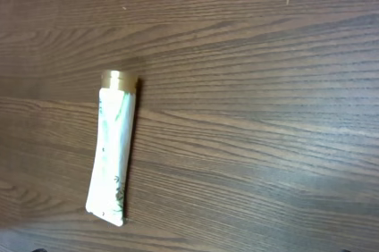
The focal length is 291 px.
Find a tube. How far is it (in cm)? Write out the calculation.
Location: (114, 147)
Opposite edges: (104, 219), (119, 70)
Size in the image = sqrt((119 - 104)^2 + (219 - 70)^2) = 150 px
Physical size ≈ 21.4 cm
Depth = focal length * physical size / size in the image = 291 * 21.4 / 150 = 41.5 cm
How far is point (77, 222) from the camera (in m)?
0.47
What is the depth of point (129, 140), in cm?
40.7
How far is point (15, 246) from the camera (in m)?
0.53
